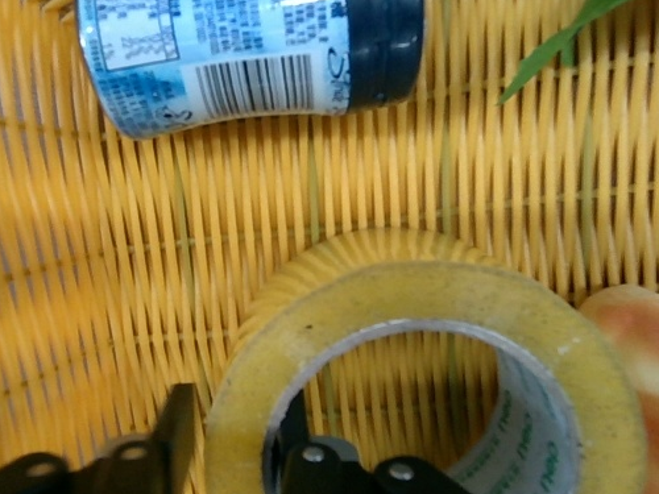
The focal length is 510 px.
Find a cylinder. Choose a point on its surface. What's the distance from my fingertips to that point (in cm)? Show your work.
Where the fingertips would meet: at (238, 417), depth ≈ 16.4 cm
Cylinder: at (249, 27), depth ≈ 11.4 cm
Forward = object depth - fingertip depth = 11.4 - 16.4 = -5.0 cm
Right of the fingertips ≈ 0.6 cm
Down from the fingertips ≈ -10.6 cm
Total distance = sqrt(forward^2 + right^2 + down^2) = sqrt((-5.0)^2 + 0.6^2 + (-10.6)^2) = 11.7 cm
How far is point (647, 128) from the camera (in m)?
0.157
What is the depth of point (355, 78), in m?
0.119
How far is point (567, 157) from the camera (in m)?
0.161
